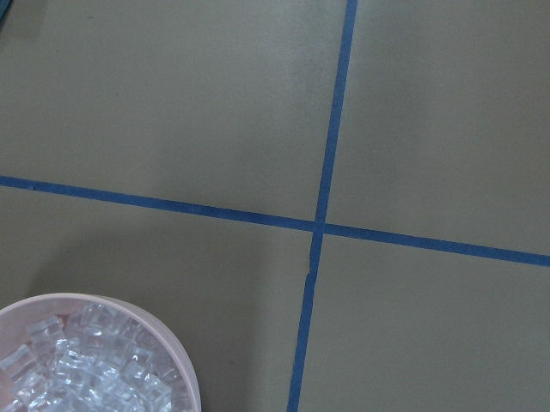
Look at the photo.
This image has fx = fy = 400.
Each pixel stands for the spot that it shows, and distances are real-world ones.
- what is distance between pixel column 361, row 355 and pixel column 311, row 373
Tell me briefly.
- roughly 5 cm
- How far off is pixel column 174, row 117 from whoever took this picture? Tell me briefly.
- Pixel column 174, row 117 sits about 40 cm away.
- Measure pixel column 68, row 70 to pixel column 368, row 137, straight line. Tell me briefly.
- About 31 cm apart.
- Range to pixel column 361, row 355? Tell me briefly.
- Its depth is about 37 cm.
- From where this photo was taken, how far away is pixel column 405, row 101? Tell me briefly.
- Depth: 39 cm.
